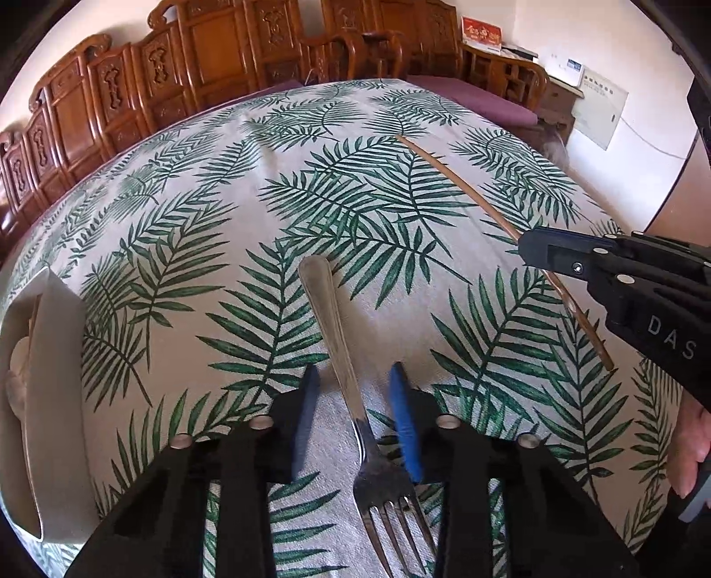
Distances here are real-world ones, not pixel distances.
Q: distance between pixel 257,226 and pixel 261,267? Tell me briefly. Around 4.2 centimeters.
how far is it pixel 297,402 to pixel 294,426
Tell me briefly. About 1.3 centimeters, straight-line.
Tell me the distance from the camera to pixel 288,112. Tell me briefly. Depth: 32.7 centimeters.
